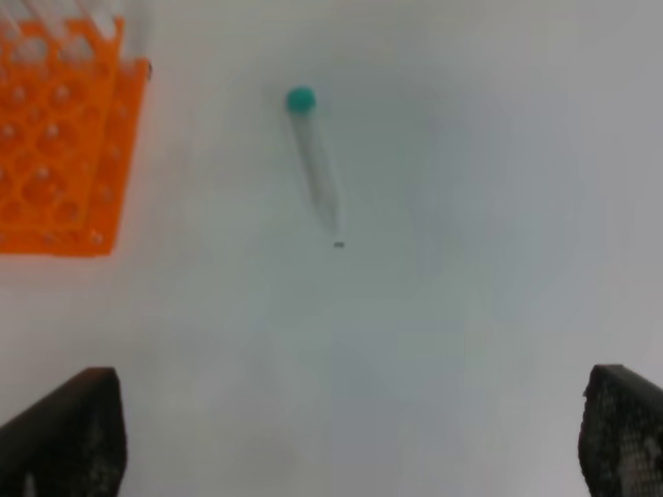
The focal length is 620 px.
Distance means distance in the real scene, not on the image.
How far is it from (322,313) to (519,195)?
0.527 feet

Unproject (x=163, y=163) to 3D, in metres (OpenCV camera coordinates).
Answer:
(-0.127, -0.069, 0.479)

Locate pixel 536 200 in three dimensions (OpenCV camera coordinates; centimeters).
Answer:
(14.4, -3.6, 43.5)

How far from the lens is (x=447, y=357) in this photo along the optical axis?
1.306 feet

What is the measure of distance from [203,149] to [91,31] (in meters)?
0.11

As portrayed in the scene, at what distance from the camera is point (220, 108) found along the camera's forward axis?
0.49m

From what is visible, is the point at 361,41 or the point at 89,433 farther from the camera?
the point at 361,41

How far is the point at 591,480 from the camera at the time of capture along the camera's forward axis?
118 millimetres

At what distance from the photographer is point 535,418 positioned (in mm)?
379

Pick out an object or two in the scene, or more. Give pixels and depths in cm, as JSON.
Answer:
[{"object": "test tube", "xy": [316, 167], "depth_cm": 46.4}]

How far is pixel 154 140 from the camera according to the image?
488 mm

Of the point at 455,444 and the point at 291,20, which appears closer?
the point at 455,444

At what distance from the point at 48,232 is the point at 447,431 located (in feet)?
0.92

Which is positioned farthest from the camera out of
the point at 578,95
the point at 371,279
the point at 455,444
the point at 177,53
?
the point at 177,53

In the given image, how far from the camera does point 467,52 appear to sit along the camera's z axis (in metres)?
0.49

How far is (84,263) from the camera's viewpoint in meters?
0.45

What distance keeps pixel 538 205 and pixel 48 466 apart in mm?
395

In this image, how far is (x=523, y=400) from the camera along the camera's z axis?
1.258 feet
